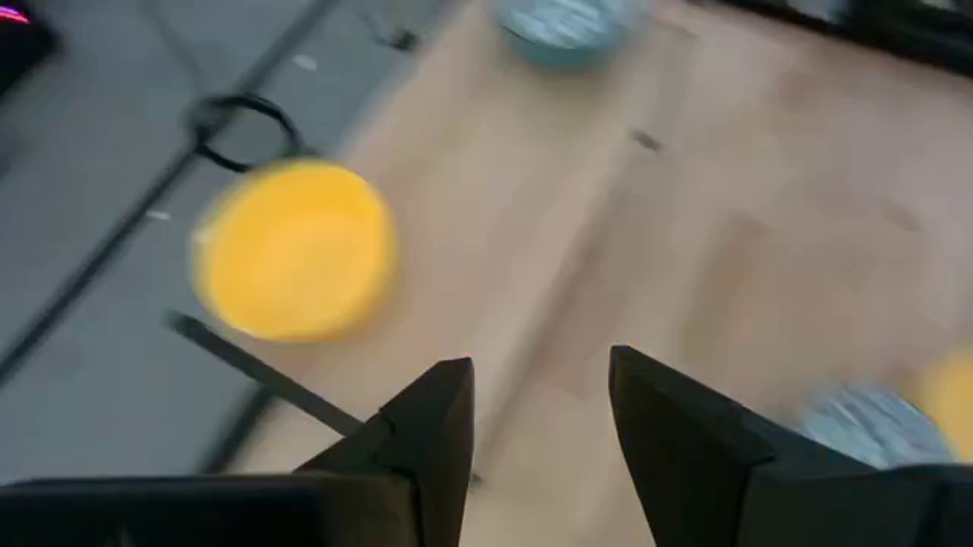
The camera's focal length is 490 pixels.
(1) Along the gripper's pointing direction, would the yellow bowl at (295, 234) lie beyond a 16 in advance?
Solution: No.
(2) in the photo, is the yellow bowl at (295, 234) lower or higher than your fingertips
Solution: In the photo, the yellow bowl at (295, 234) appears higher than the fingertips.
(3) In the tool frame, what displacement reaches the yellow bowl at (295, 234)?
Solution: Move the gripper 5.8 in to the left, 1.3 in down and 9.2 in forward.
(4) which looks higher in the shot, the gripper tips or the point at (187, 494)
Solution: The gripper tips are higher in the shot.
